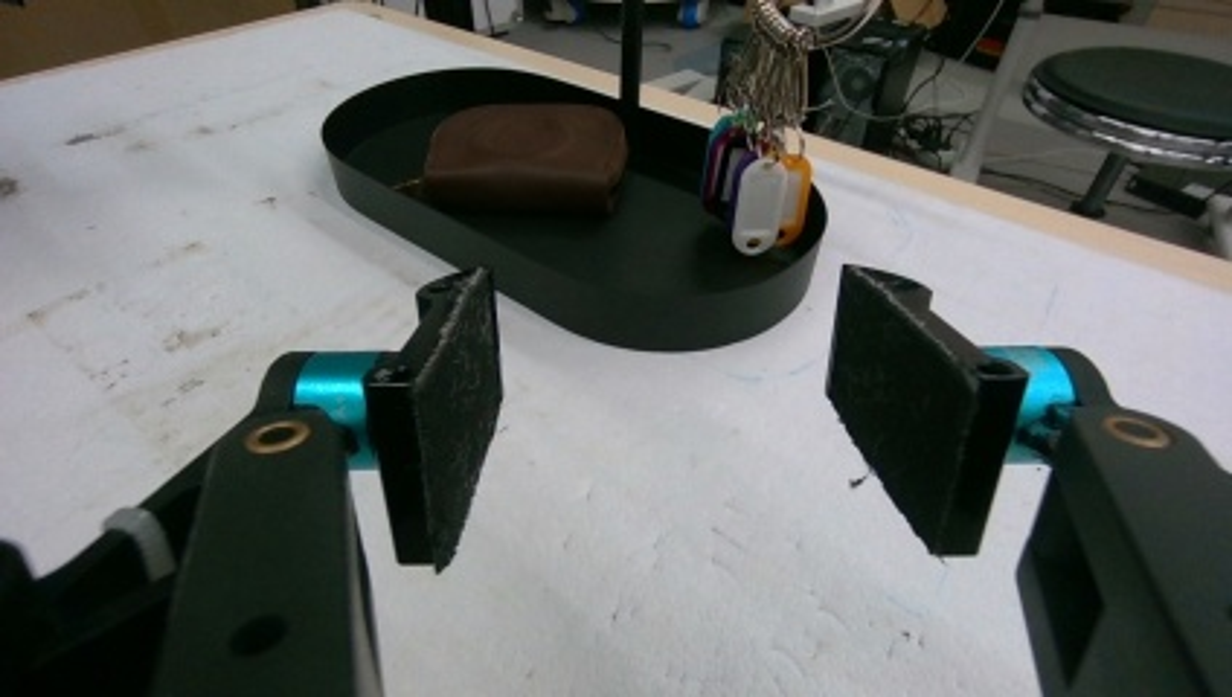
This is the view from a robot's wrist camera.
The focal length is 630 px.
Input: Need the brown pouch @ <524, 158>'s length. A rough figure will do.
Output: 4 inches
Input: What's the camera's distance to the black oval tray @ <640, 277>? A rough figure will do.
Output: 12 inches
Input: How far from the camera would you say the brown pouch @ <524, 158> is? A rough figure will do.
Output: 13 inches
